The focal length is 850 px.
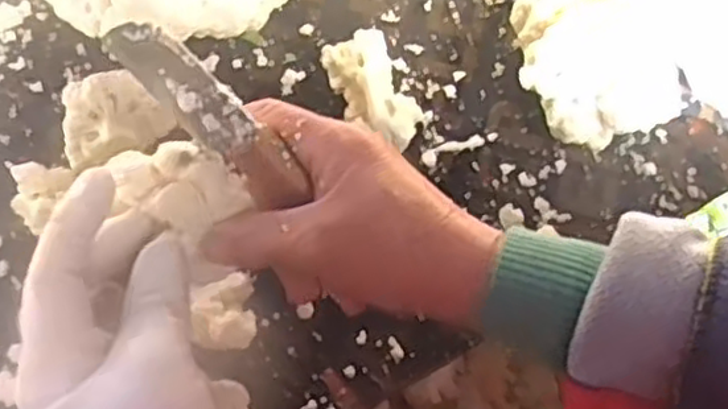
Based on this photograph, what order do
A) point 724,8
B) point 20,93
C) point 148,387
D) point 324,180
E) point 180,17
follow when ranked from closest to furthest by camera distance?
point 148,387 < point 324,180 < point 180,17 < point 20,93 < point 724,8

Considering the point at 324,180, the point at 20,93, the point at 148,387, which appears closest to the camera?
the point at 148,387

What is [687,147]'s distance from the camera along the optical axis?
49.3 cm

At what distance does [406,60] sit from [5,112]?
0.23m

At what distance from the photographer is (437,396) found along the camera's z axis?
1.846 feet

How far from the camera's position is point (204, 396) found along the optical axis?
0.31 m

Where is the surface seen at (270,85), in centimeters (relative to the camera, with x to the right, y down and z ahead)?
(-5.4, -6.9, 48.4)

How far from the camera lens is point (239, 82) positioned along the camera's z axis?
483 mm

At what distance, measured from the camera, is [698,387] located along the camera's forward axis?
30.5 centimetres

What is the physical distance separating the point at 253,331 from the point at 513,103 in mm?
197

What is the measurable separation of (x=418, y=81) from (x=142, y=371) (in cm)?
25.6

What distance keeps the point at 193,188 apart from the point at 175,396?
9.3 centimetres

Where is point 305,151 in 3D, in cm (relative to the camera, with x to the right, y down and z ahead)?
(-2.4, -2.2, 35.0)

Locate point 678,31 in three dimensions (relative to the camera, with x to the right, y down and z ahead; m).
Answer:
(0.335, -0.186, 0.910)

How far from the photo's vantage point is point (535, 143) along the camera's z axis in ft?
1.59

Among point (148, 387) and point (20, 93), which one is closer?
point (148, 387)

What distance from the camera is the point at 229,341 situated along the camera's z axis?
0.43m

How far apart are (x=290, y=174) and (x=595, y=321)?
0.13m

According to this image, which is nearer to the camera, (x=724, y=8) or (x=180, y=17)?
(x=180, y=17)

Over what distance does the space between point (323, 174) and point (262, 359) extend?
14.0cm

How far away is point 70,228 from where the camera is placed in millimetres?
324

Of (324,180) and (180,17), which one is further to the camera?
(180,17)

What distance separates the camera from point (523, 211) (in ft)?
1.56
